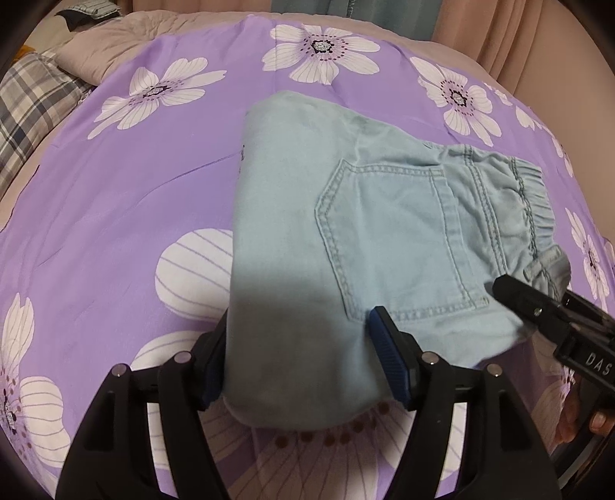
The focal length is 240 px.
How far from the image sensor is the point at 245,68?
1.044ft

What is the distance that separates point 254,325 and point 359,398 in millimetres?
57

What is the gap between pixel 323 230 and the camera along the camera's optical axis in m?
0.110

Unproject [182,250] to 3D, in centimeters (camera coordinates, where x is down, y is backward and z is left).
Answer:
(-0.1, -13.5, 8.0)

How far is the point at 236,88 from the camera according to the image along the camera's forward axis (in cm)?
27.5

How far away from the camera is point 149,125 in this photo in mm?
215

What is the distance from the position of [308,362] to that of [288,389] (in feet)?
0.046

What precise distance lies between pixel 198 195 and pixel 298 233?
10.2 centimetres

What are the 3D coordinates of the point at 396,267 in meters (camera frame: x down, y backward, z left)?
(0.009, -0.128, -0.050)

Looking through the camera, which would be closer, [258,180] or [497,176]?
[258,180]

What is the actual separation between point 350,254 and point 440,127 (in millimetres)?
302

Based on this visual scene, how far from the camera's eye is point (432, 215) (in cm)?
14.3

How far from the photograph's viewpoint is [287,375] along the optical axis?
81 mm

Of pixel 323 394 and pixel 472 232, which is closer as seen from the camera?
pixel 323 394

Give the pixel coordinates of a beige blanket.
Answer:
[96, 50]

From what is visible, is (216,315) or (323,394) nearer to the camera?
(323,394)

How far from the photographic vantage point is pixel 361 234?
0.127 metres

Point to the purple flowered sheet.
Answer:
[115,212]

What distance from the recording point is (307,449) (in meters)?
0.084

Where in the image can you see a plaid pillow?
(30, 112)
